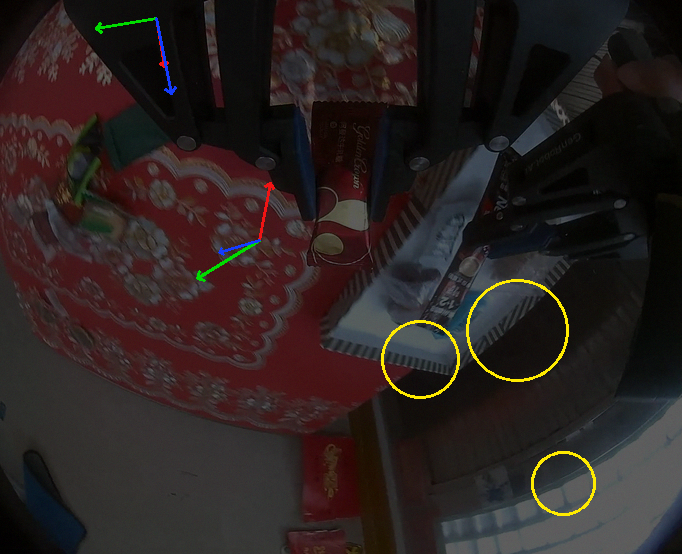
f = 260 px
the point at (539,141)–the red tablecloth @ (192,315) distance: 43 cm
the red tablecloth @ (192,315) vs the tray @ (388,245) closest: the tray
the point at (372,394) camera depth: 46 cm
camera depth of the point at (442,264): 25 cm
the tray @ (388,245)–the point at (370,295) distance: 8 cm
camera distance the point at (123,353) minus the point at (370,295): 5 cm
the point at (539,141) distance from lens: 18 cm
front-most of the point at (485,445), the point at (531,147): the point at (531,147)
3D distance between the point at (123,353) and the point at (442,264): 52 cm
